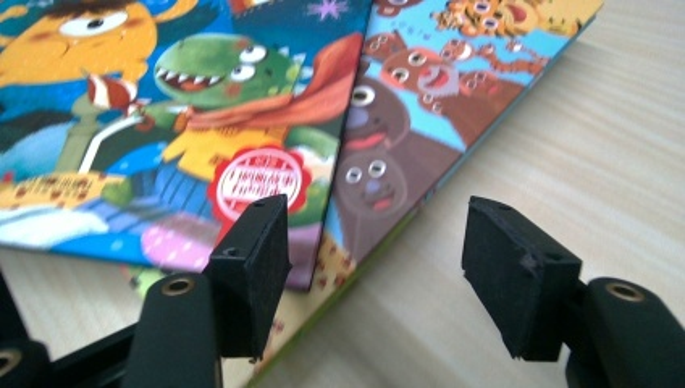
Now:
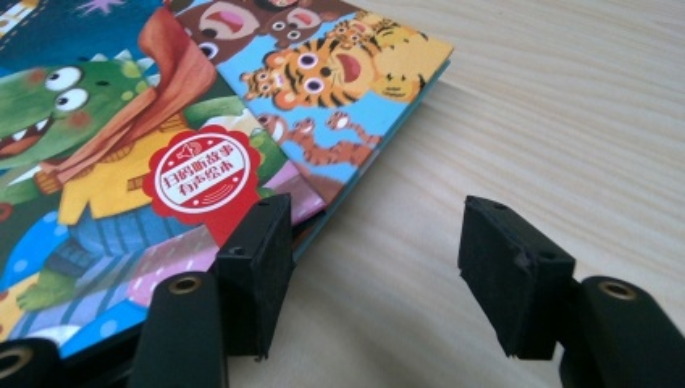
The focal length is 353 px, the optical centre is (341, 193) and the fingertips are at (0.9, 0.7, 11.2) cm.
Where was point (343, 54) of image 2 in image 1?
[510, 4]
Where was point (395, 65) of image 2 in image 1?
[554, 13]
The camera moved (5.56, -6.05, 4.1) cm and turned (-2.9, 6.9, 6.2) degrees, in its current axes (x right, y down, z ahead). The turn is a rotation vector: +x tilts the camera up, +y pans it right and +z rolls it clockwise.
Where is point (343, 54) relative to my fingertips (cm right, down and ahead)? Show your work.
In image 1: (510, 4)
Lens distortion: small
Corrected for the turn = (510, 4) rotated by (2.9, -6.9, -6.2) degrees = (443, -25)
Disparity in x = 443 - 343 = 100 px
Pixels from centre = 443 - 341 = 102 px
Depth = (focal length * move right - pixels from centre * move ahead) / disparity = (353 * 5.56 - 102 * 4.1) / 100 = (1962.68 - 418.2) / 100 = 1544.48 / 100 = 15.4 cm
Right of the camera = (x - centre x) * depth / focal length = (343 - 341) * 15.4 / 353 = 0.1 cm
Down from the camera = (y - centre y) * depth / focal length = (54 - 193) * 15.4 / 353 = -6.1 cm
From the fingertips = (right, down, depth) - fingertips = (0.1, -6.1, 15.4) - (0.9, 0.7, 11.2) = (-0.8, -6.8, 4.2) cm
Between the fingers? no
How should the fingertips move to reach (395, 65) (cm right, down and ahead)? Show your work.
In image 1: (554, 13)
Lens distortion: small
Corrected for the turn = (554, 13) rotated by (2.9, -6.9, -6.2) degrees = (484, -18)
Disparity in x = 484 - 395 = 89 px
Pixels from centre = 484 - 341 = 143 px
Depth = (focal length * move right - pixels from centre * move ahead) / disparity = (353 * 5.56 - 143 * 4.1) / 89 = (1962.68 - 586.3) / 89 = 1376.38 / 89 = 15.5 cm
Right of the camera = (x - centre x) * depth / focal length = (395 - 341) * 15.5 / 353 = 2.4 cm
Down from the camera = (y - centre y) * depth / focal length = (65 - 193) * 15.5 / 353 = -5.6 cm
From the fingertips = (right, down, depth) - fingertips = (2.4, -5.6, 15.5) - (0.9, 0.7, 11.2) = (1.5, -6.3, 4.3) cm
Between the fingers? no
